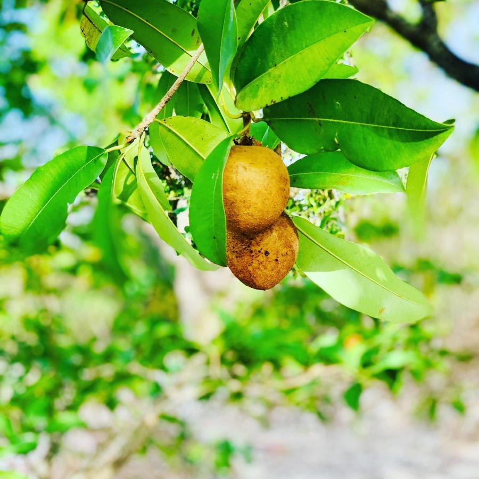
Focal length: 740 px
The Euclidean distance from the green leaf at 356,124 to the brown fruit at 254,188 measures 0.071 meters.
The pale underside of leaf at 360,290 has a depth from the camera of 0.480 meters.
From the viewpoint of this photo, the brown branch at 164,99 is 0.439 meters away.
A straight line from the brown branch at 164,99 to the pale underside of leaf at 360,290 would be 0.175 meters long.
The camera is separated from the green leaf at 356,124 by 0.432 meters.
